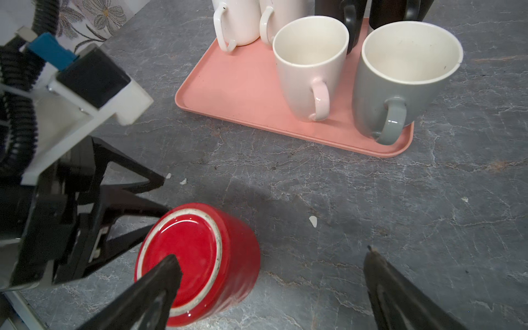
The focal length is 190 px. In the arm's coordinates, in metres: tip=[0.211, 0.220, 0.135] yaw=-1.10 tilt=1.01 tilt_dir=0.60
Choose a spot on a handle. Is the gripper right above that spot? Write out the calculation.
Handle: at (396, 107)
Going straight down, the gripper lands at: (294, 270)
Error right in the picture ≈ 0.107 m
Error up in the picture ≈ 0.113 m
Picture right, in the arm's axes = (cos(yaw), sin(yaw)) = (cos(-1.10), sin(-1.10)) = (0.454, -0.891)
Picture up, in the arm's axes = (-sin(yaw), cos(yaw)) = (0.891, 0.454)
Move = error right × picture right + error up × picture up = 0.107 × (0.454, -0.891) + 0.113 × (0.891, 0.454) = (0.149, -0.044) m
Target = tip + move = (0.211, 0.220) + (0.149, -0.044) = (0.360, 0.176) m
Length of the move = √(0.149² + (-0.044)²) = 0.155 m
Lined up (within 0.02 m)? 0.155 ≥ 0.02, so no
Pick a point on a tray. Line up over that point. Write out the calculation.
Tray: at (230, 90)
Going straight down, the gripper lands at: (294, 270)
Error right in the picture ≈ -0.096 m
Error up in the picture ≈ 0.270 m
Picture right, in the arm's axes = (cos(yaw), sin(yaw)) = (cos(-1.10), sin(-1.10)) = (0.454, -0.891)
Picture up, in the arm's axes = (-sin(yaw), cos(yaw)) = (0.891, 0.454)
Move = error right × picture right + error up × picture up = -0.096 × (0.454, -0.891) + 0.270 × (0.891, 0.454) = (0.197, 0.208) m
Target = tip + move = (0.211, 0.220) + (0.197, 0.208) = (0.408, 0.428) m
Length of the move = √(0.197² + 0.208²) = 0.286 m
Lined up before moving (within 0.02 m)? 0.286 ≥ 0.02, so no
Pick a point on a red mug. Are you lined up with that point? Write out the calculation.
Red mug: at (211, 242)
Going straight down, the gripper lands at: (294, 270)
Error right in the picture ≈ -0.049 m
Error up in the picture ≈ 0.016 m
Picture right, in the arm's axes = (cos(yaw), sin(yaw)) = (cos(-1.10), sin(-1.10)) = (0.454, -0.891)
Picture up, in the arm's axes = (-sin(yaw), cos(yaw)) = (0.891, 0.454)
Move = error right × picture right + error up × picture up = -0.049 × (0.454, -0.891) + 0.016 × (0.891, 0.454) = (-0.008, 0.051) m
Target = tip + move = (0.211, 0.220) + (-0.008, 0.051) = (0.203, 0.271) m
Length of the move = √((-0.008)² + 0.051²) = 0.052 m
Lined up (within 0.02 m)? 0.052 ≥ 0.02, so no
